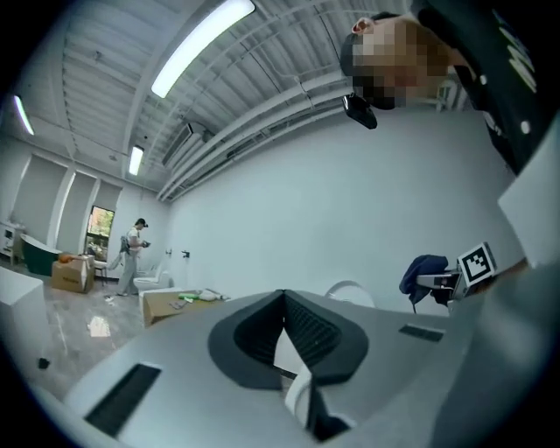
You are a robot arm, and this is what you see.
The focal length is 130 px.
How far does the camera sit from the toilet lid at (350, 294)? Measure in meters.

roughly 0.72 meters

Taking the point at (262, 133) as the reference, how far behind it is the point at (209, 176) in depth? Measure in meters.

roughly 0.69 meters

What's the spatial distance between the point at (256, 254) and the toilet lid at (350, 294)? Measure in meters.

roughly 0.87 meters

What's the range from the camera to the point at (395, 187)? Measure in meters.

roughly 0.77 meters

